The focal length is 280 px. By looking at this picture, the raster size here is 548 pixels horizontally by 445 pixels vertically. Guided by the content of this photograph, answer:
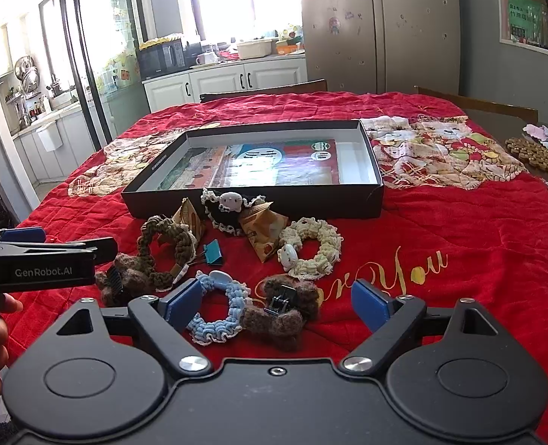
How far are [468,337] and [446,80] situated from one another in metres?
1.709

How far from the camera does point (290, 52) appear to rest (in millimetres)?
1762

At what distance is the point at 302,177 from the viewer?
0.366 m

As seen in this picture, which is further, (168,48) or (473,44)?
(168,48)

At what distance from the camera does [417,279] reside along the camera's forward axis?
0.218 metres

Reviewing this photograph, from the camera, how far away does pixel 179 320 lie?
9.8 cm

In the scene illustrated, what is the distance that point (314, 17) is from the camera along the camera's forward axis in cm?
119.8

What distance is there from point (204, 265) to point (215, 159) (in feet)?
0.772

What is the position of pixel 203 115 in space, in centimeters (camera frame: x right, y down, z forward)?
(-18.7, -28.4, 69.1)

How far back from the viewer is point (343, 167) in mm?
376

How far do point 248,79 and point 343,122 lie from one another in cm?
164.8

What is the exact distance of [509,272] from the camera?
0.635 feet

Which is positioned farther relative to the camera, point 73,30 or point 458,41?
point 73,30

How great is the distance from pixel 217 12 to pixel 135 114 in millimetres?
1155

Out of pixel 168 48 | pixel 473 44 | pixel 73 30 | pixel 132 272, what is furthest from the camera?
pixel 168 48

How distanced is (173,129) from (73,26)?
5.556 feet

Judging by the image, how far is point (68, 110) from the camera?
1989 mm

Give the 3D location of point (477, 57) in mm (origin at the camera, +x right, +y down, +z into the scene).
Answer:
(1097, -885, 1015)

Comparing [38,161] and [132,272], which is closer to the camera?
[132,272]

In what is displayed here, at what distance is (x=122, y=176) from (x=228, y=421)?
0.534 m

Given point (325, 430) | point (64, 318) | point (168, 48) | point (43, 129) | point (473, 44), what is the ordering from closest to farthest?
point (325, 430) < point (64, 318) < point (473, 44) < point (168, 48) < point (43, 129)

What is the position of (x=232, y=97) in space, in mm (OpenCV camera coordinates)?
(-151, -452, 938)

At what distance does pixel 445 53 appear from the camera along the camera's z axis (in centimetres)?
113.3
